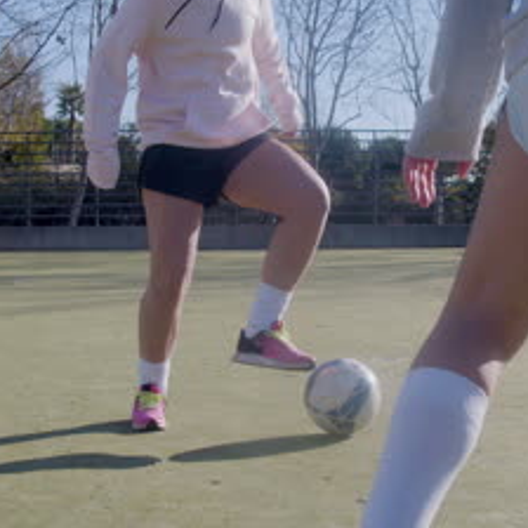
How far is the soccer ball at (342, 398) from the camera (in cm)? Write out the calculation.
Edges: (342, 358), (342, 439)
Physical size ~ 22.7 cm
Apparent size = 439 - 358 = 81 px
Focal length ~ 1050 px
Distance = focal length * physical size / apparent size = 1050 * 22.7 / 81 = 294.3 cm
